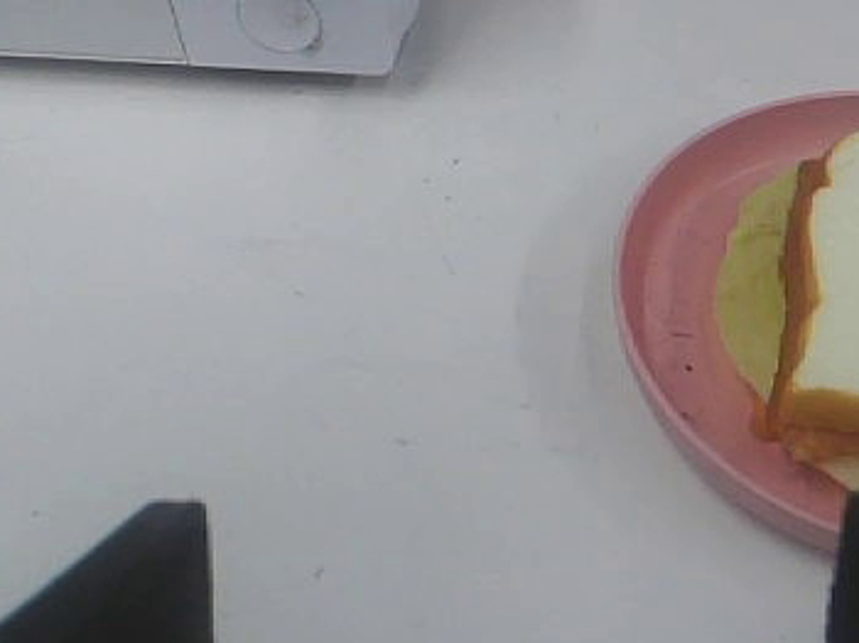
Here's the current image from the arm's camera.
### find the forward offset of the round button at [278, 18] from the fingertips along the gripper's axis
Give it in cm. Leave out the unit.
42.2

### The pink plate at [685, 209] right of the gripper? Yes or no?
Yes.

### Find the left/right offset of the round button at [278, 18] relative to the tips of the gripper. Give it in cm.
left by 9.3

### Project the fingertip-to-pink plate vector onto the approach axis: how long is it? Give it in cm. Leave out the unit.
34.8

